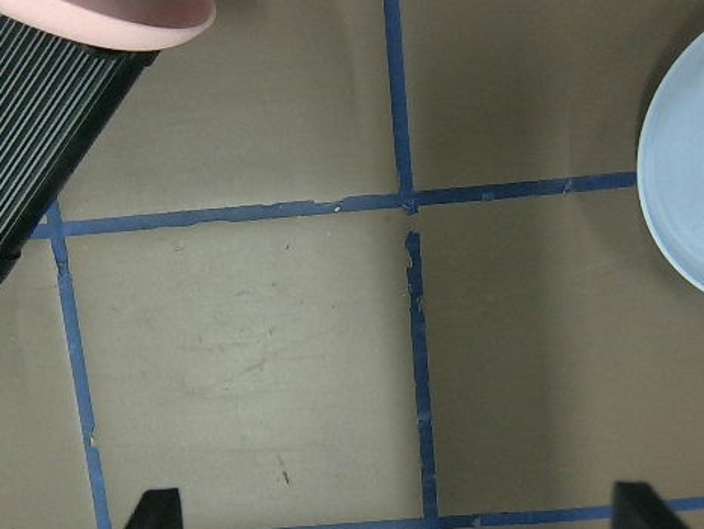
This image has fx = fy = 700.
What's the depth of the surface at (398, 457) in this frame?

50.6cm, roughly.

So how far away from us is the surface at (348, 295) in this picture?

Somewhere near 48.2cm.

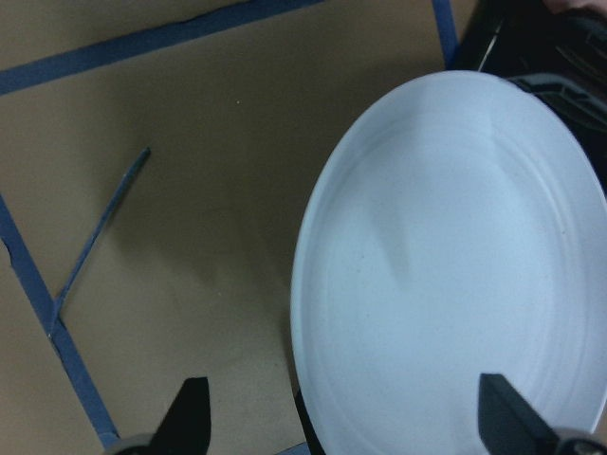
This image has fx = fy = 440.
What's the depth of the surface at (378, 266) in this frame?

21.6cm, roughly.

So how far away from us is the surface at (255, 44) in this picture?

Somewhere near 21.1cm.

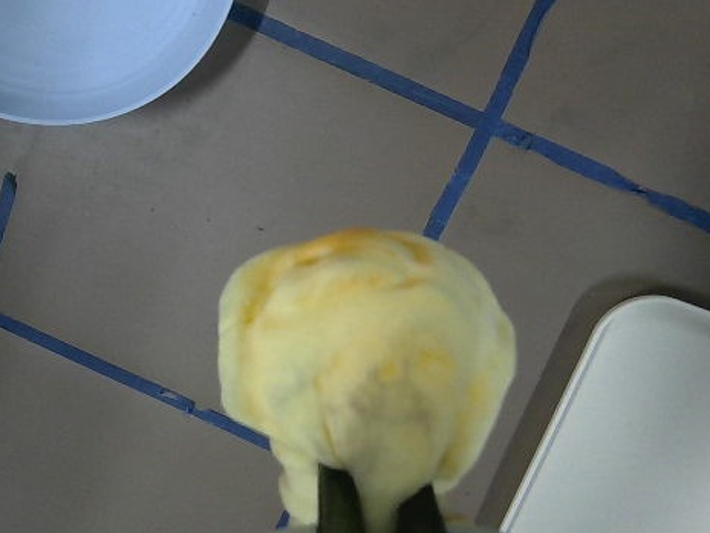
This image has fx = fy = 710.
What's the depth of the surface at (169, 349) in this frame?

44.6cm, roughly.

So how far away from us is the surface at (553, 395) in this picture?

Somewhere near 43.4cm.

